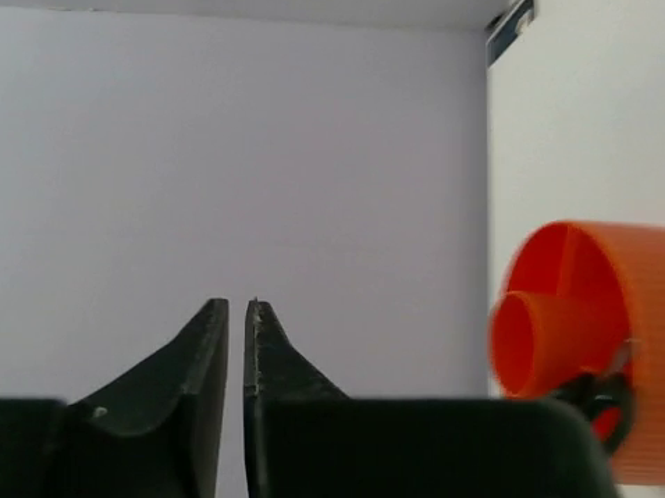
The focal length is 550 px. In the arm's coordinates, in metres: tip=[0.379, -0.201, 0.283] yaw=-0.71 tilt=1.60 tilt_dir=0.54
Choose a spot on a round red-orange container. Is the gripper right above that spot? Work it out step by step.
Round red-orange container: at (590, 285)
Where the gripper would land: right of the picture
Offset right in the picture ≈ -0.075 m
Offset up in the picture ≈ 0.136 m
Picture right, in the arm's axes = (cos(yaw), sin(yaw)) = (cos(-0.71), sin(-0.71)) = (0.758, -0.652)
Picture up, in the arm's axes = (-sin(yaw), cos(yaw)) = (0.652, 0.758)
Move = offset right · picture right + offset up · picture up = -0.075 · (0.758, -0.652) + 0.136 · (0.652, 0.758) = (0.032, 0.152) m
Goal = tip + move = (0.379, -0.201) + (0.032, 0.152) = (0.411, -0.049) m
Length of the move = √(0.032² + 0.152²) = 0.155 m
Lined up (within 0.02 m)? 0.155 ≥ 0.02, so no
